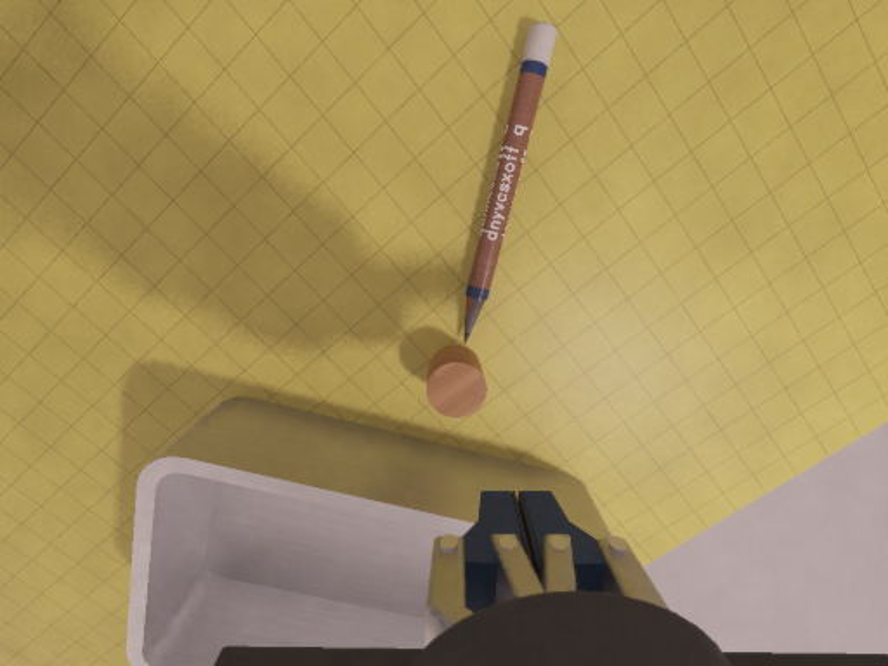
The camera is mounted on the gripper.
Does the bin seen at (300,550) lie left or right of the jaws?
left
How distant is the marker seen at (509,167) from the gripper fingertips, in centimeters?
about 13.8 cm
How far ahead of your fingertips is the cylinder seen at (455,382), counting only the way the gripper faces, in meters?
about 0.066 m
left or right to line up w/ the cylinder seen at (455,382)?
left
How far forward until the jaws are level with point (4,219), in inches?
about 3.5 in
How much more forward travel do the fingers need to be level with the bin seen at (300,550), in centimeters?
about 8.6 cm
